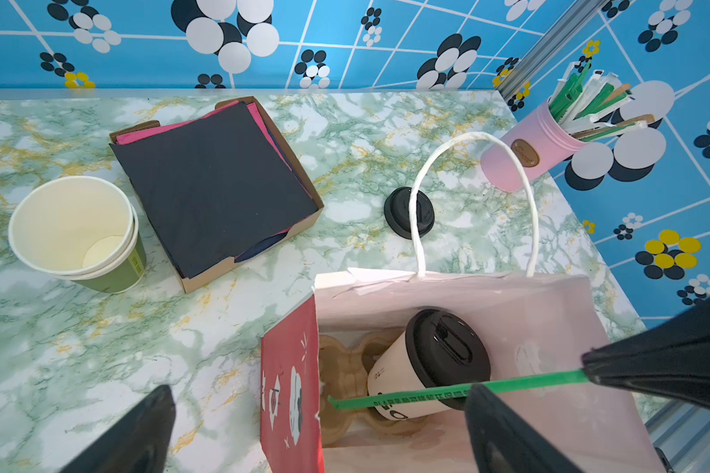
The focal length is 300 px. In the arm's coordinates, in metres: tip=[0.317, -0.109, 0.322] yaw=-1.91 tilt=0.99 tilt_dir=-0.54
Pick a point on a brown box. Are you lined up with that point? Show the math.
Brown box: pixel (227, 265)
Spot straight below the gripper: (239, 401)
Gap right in the image ≈ -0.034 m
Gap up in the image ≈ 0.145 m
Image right, in the arm's axes = (cos(yaw), sin(yaw)) = (cos(-1.91), sin(-1.91)) = (-0.333, -0.943)
Image up, in the arm's axes = (-sin(yaw), cos(yaw)) = (0.943, -0.333)
Move = gap right × image right + gap up × image up = -0.034 × (-0.333, -0.943) + 0.145 × (0.943, -0.333) = (0.148, -0.016) m
Goal = tip + move = (0.317, -0.109) + (0.148, -0.016) = (0.465, -0.125) m
Distance to move = √(0.148² + (-0.016)²) = 0.149 m
Lined up (within 0.02 m)? 0.149 ≥ 0.02, so no
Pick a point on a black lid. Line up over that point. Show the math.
Black lid: pixel (449, 359)
Spot straight below the gripper: (239, 401)
Gap right in the image ≈ 0.182 m
Gap up in the image ≈ 0.032 m
Image right, in the arm's axes = (cos(yaw), sin(yaw)) = (cos(-1.91), sin(-1.91)) = (-0.333, -0.943)
Image up, in the arm's axes = (-sin(yaw), cos(yaw)) = (0.943, -0.333)
Move = gap right × image right + gap up × image up = 0.182 × (-0.333, -0.943) + 0.032 × (0.943, -0.333) = (-0.030, -0.182) m
Goal = tip + move = (0.317, -0.109) + (-0.030, -0.182) = (0.287, -0.291) m
Distance to move = √((-0.030)² + (-0.182)²) = 0.184 m
Lined up before the move (within 0.02 m)? 0.184 ≥ 0.02, so no
